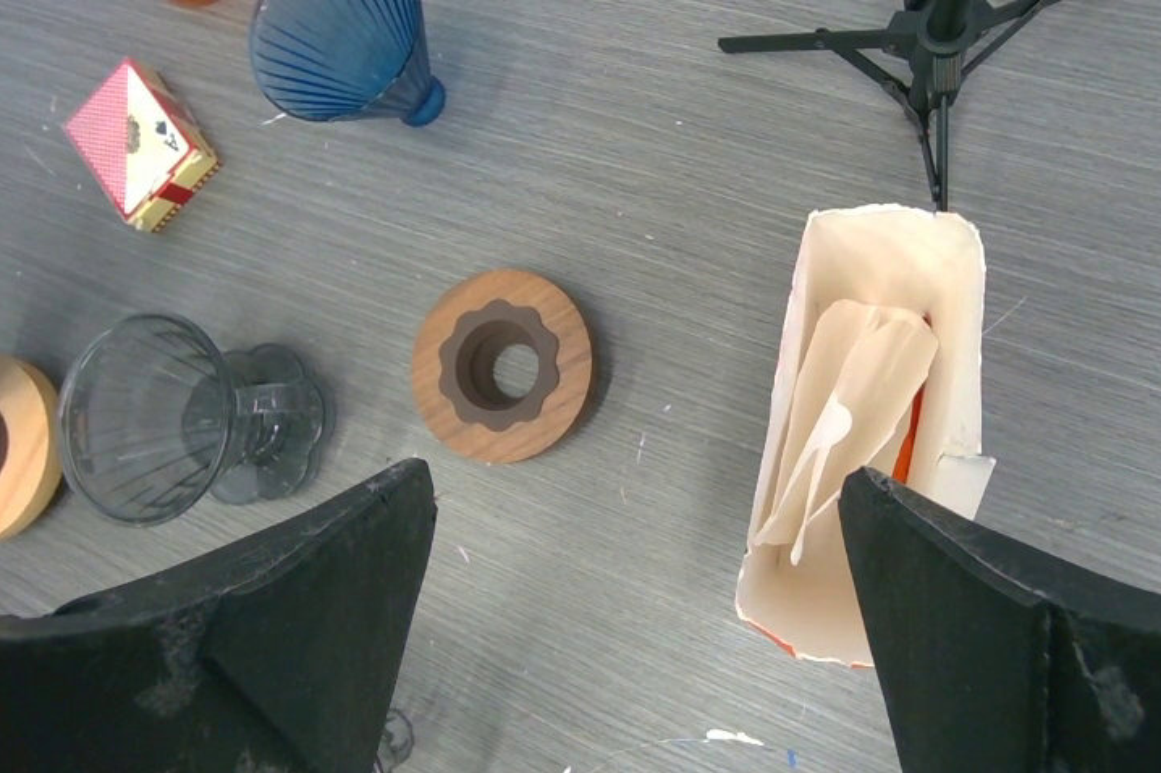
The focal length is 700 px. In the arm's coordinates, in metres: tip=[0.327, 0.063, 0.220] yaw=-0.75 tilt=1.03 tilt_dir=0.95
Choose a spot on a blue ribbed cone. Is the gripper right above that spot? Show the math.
Blue ribbed cone: at (337, 49)
Where the gripper would land: (730, 491)
Error right in the picture ≈ -0.195 m
Error up in the picture ≈ 0.228 m
Picture right, in the arm's axes = (cos(yaw), sin(yaw)) = (cos(-0.75), sin(-0.75)) = (0.732, -0.682)
Picture up, in the arm's axes = (-sin(yaw), cos(yaw)) = (0.682, 0.732)
Move = error right × picture right + error up × picture up = -0.195 × (0.732, -0.682) + 0.228 × (0.682, 0.732) = (0.013, 0.300) m
Goal = tip + move = (0.327, 0.063) + (0.013, 0.300) = (0.340, 0.363) m
Length of the move = √(0.013² + 0.300²) = 0.300 m
Lined up (within 0.02 m)? 0.300 ≥ 0.02, so no
